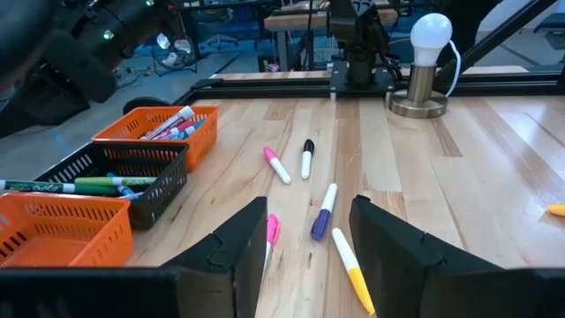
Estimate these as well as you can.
<question>If objects are stored in an array ordered by image column, with index 0 at the left, which gets index 0: the green marker @ (x=110, y=181) or the blue-capped marker @ (x=320, y=224)?</question>
<answer>The green marker</answer>
<question>Cropping away the half of the image with the part of the orange bin @ (x=62, y=230), which half would be kept, right or left?</question>
<answer>Right</answer>
<question>A vertical line sweeps across the photo from left to right. Which does it reach last, the green marker @ (x=110, y=181) or the pink marker @ (x=271, y=158)?</question>
<answer>The pink marker</answer>
